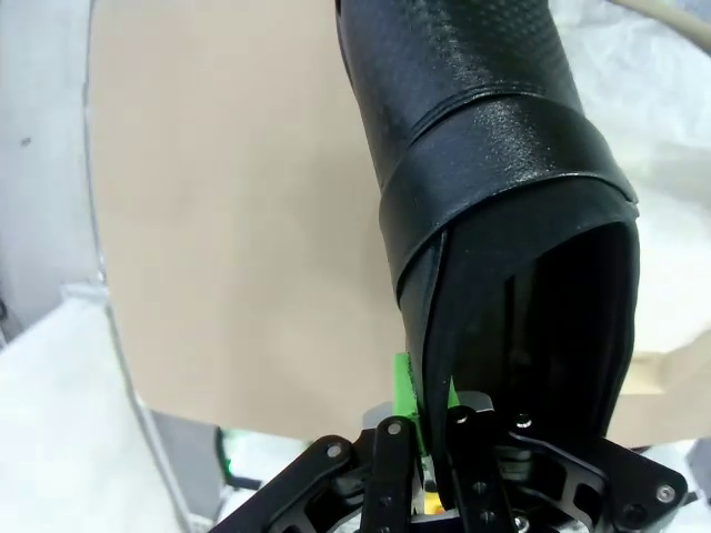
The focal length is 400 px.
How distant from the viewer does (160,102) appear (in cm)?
36.8

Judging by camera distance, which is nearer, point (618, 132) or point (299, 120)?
point (618, 132)

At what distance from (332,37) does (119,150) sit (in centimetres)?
27.7

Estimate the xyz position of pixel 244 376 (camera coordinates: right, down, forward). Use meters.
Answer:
(-0.156, 0.120, 0.502)

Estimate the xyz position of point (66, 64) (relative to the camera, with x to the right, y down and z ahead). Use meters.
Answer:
(-1.208, -0.896, 1.123)

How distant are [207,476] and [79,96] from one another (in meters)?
1.748

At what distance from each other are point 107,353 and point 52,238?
2.084 feet

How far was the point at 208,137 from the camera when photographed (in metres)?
0.380

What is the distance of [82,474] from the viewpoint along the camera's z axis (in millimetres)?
1099

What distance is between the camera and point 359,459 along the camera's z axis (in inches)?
4.12

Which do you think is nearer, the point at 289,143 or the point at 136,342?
the point at 289,143

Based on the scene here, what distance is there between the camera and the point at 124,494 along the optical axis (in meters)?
1.255

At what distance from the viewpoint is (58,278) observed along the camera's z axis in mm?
1535

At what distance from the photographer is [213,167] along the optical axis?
393 mm

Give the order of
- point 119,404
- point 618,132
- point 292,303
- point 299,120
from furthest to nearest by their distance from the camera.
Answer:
point 119,404, point 292,303, point 299,120, point 618,132

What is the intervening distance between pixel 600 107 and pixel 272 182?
0.322 meters

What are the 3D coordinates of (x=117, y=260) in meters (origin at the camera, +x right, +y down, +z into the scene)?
(-0.321, -0.033, 0.455)

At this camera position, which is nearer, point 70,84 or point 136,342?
point 136,342

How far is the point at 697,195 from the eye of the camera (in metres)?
0.315

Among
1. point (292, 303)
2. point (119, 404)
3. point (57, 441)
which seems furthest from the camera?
point (119, 404)

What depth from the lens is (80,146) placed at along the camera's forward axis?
4.164 ft

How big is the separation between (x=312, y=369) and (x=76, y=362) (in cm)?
128.3

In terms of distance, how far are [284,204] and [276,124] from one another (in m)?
0.083
